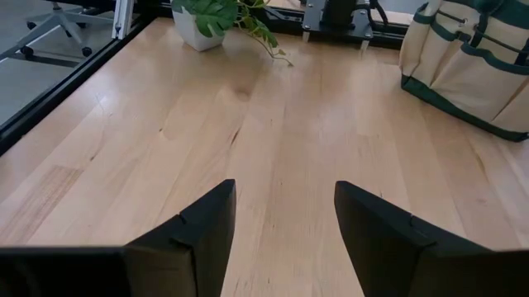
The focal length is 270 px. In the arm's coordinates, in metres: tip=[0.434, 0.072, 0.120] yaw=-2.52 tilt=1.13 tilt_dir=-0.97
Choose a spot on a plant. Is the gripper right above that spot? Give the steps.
Plant: pixel (216, 12)
Going straight down, the gripper lands at: (269, 290)
Error right in the picture ≈ -0.073 m
Error up in the picture ≈ 0.302 m
Picture right, in the arm's axes = (cos(yaw), sin(yaw)) = (cos(-2.52), sin(-2.52)) = (-0.813, -0.582)
Picture up, in the arm's axes = (-sin(yaw), cos(yaw)) = (0.582, -0.813)
Move = error right × picture right + error up × picture up = -0.073 × (-0.813, -0.582) + 0.302 × (0.582, -0.813) = (0.235, -0.203) m
Goal = tip + move = (0.434, 0.072) + (0.235, -0.203) = (0.669, -0.131) m
Distance to move = √(0.235² + (-0.203)²) = 0.311 m
Lined up (within 0.02 m)? 0.311 ≥ 0.02, so no
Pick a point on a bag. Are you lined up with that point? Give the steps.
Bag: pixel (465, 49)
Going straight down, the gripper lands at: (269, 290)
Error right in the picture ≈ 0.224 m
Error up in the picture ≈ 0.233 m
Picture right, in the arm's axes = (cos(yaw), sin(yaw)) = (cos(-2.52), sin(-2.52)) = (-0.813, -0.582)
Picture up, in the arm's axes = (-sin(yaw), cos(yaw)) = (0.582, -0.813)
Move = error right × picture right + error up × picture up = 0.224 × (-0.813, -0.582) + 0.233 × (0.582, -0.813) = (-0.047, -0.320) m
Goal = tip + move = (0.434, 0.072) + (-0.047, -0.320) = (0.387, -0.248) m
Distance to move = √((-0.047)² + (-0.320)²) = 0.323 m
Lined up (within 0.02 m)? 0.323 ≥ 0.02, so no
